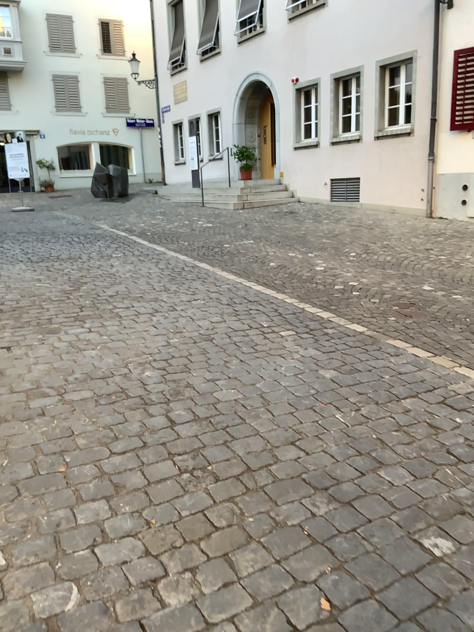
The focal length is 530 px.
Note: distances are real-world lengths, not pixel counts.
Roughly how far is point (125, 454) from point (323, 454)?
922 millimetres

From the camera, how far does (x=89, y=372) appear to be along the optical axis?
130 inches

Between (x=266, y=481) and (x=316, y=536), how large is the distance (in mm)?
374

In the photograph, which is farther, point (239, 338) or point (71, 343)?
point (239, 338)

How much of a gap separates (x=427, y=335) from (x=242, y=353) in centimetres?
158

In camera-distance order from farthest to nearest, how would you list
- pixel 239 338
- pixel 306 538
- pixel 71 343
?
pixel 239 338 > pixel 71 343 > pixel 306 538

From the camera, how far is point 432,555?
187 cm

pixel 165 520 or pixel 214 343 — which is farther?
pixel 214 343

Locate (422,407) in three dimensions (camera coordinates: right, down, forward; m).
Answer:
(1.08, 0.57, 3.06)

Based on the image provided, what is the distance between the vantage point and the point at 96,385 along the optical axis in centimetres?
312

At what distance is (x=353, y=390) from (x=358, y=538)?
138 centimetres

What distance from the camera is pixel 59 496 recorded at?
2.10m

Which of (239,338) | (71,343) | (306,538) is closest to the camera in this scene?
(306,538)

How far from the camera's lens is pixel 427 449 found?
261 centimetres

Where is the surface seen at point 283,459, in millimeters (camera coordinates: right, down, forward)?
(222, 694, 2445)

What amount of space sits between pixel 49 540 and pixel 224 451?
878 millimetres

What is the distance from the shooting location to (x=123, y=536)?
6.26 ft

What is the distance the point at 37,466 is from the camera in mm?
2283

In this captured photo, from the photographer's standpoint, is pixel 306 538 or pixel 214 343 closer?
pixel 306 538

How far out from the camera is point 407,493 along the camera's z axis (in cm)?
223

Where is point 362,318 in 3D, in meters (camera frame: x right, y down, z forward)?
(1.13, 0.08, 4.72)

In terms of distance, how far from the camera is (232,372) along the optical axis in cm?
342

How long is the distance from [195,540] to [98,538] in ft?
1.12
